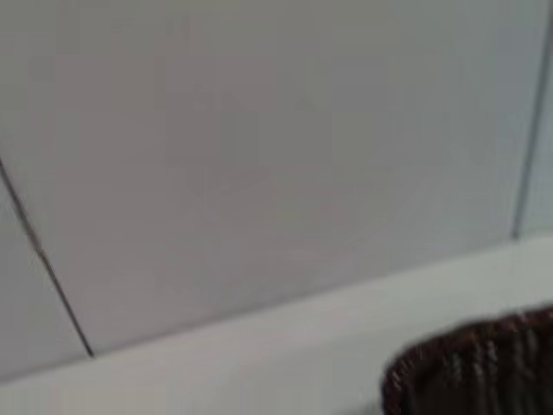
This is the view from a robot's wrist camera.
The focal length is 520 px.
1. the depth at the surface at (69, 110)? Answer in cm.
About 34.1 centimeters.
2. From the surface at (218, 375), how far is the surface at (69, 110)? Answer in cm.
About 25.0 centimeters.
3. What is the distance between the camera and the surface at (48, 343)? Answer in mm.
About 450 millimeters.
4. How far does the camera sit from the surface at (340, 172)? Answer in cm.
About 42.6 centimeters.
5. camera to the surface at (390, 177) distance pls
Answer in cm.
About 44.8 centimeters.
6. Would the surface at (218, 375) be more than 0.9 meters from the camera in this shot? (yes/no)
No.
